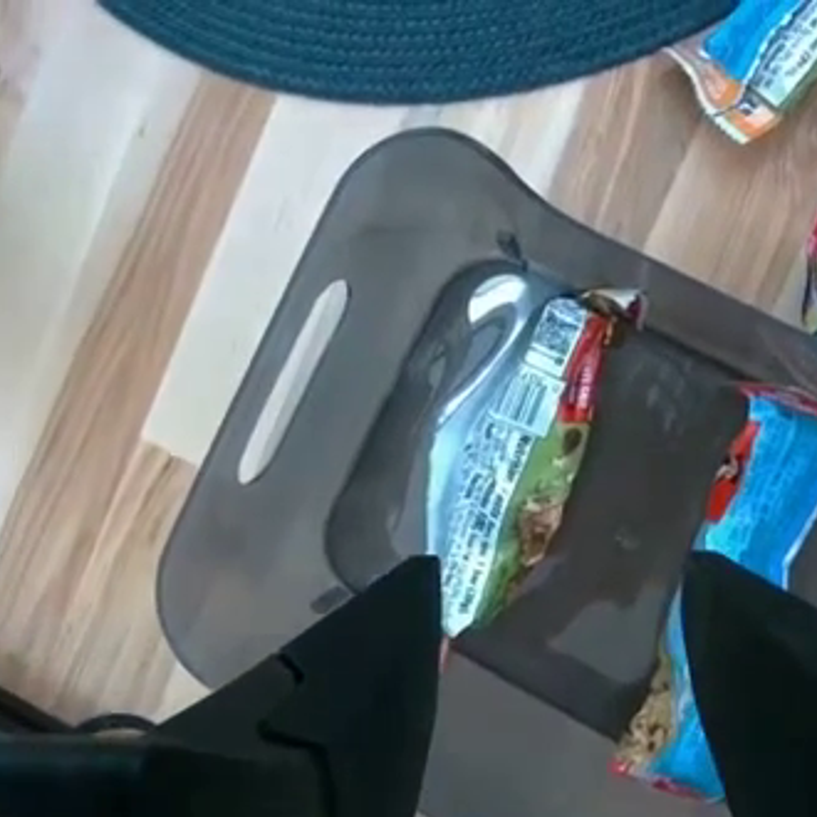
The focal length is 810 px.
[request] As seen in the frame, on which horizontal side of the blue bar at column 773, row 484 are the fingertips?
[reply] left
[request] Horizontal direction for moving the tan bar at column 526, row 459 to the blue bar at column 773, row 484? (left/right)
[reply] right
